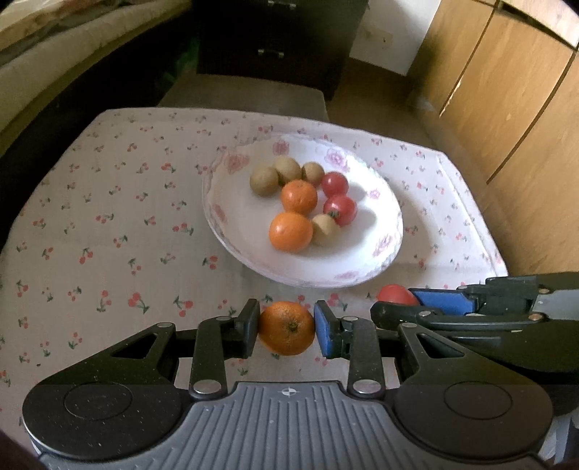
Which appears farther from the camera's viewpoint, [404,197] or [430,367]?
[404,197]

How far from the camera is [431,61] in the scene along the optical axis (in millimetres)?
913

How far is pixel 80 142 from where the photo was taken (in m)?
0.256

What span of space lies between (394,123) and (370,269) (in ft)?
3.386

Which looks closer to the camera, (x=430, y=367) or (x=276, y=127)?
(x=430, y=367)

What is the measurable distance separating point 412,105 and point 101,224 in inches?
54.56

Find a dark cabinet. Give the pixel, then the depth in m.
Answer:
(275,36), 0.727 m

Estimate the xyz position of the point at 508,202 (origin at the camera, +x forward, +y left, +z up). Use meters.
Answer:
(0.611, -0.665, 0.126)

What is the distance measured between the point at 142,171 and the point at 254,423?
0.912 feet

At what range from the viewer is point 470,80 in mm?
706

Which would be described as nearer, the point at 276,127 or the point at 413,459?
the point at 413,459

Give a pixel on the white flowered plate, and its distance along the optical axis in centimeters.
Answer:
[246, 224], 23.1 centimeters

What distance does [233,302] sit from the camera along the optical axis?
20.0 cm

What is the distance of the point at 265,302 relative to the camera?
20.6cm

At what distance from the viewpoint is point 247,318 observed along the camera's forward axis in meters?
0.117

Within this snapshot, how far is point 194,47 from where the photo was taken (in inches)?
27.39

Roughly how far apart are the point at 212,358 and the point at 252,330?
4.5cm

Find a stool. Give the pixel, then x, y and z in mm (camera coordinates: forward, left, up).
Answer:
(246,94), at (398, 71, 249)

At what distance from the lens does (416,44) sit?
981 mm

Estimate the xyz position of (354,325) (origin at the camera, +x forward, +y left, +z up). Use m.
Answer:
(0.100, -0.026, -0.032)
